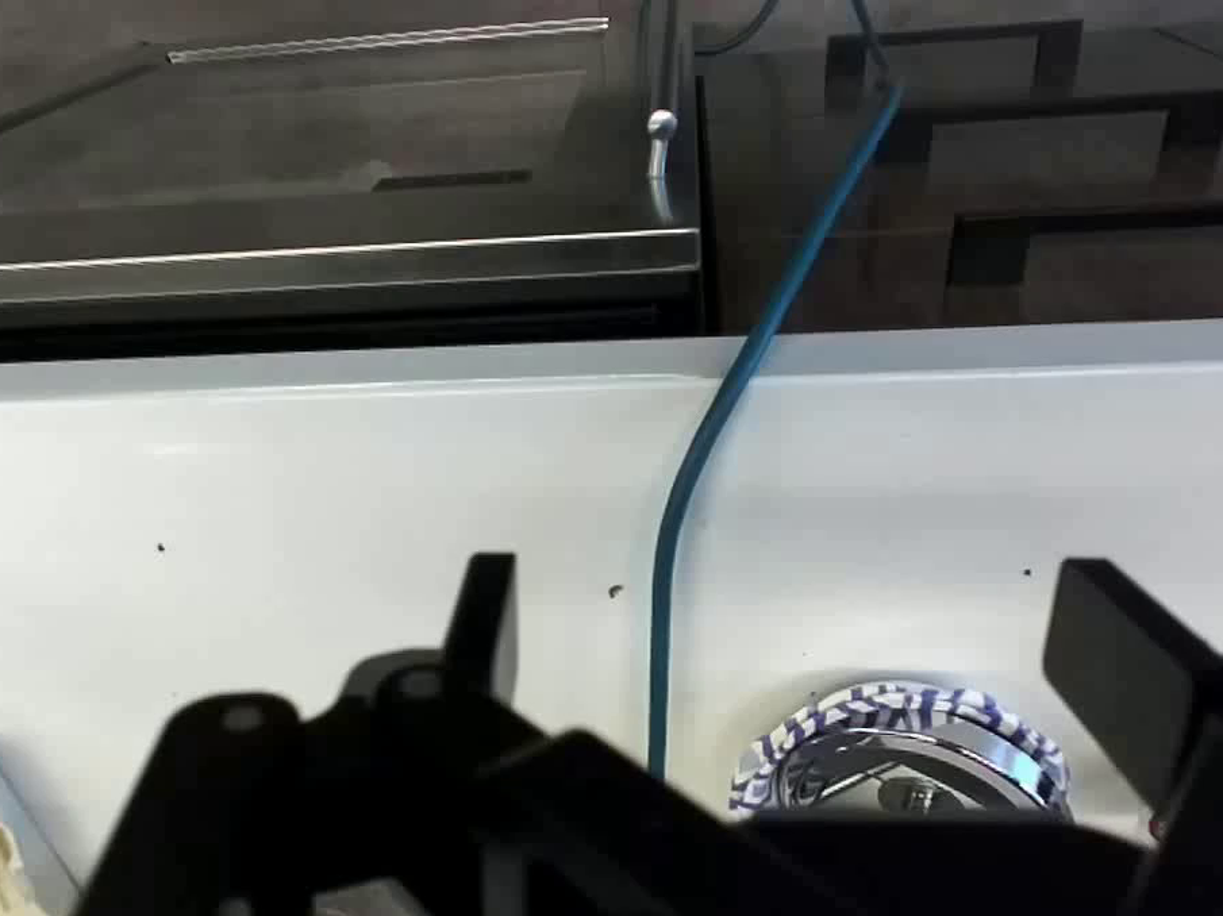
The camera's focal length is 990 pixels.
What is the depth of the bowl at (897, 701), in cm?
42.2
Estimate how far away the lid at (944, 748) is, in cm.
42.0
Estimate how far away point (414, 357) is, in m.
0.411
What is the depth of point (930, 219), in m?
0.533
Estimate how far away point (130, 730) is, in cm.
52.5
